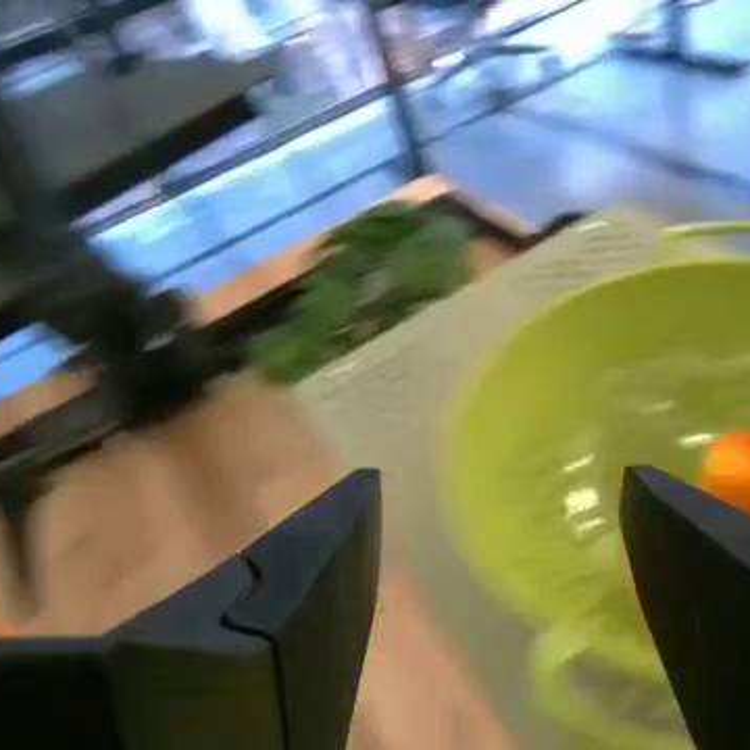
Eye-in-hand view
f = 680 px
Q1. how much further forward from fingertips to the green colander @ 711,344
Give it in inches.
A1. 4.9 in.

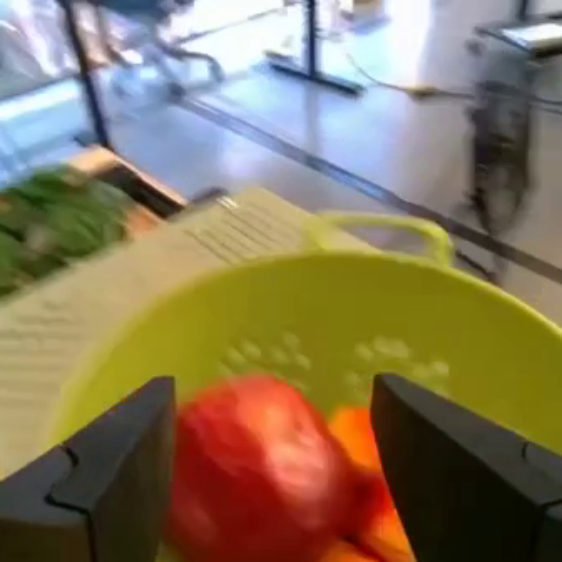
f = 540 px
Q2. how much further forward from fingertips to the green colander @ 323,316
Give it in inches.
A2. 3.6 in.

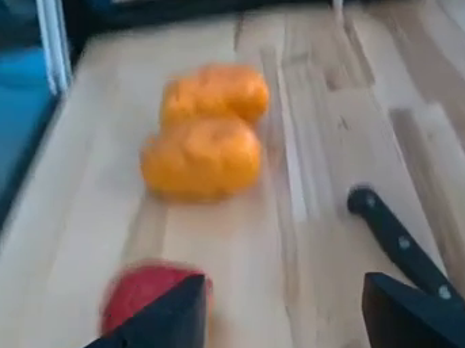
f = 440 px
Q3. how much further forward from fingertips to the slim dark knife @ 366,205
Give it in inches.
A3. 7.2 in.

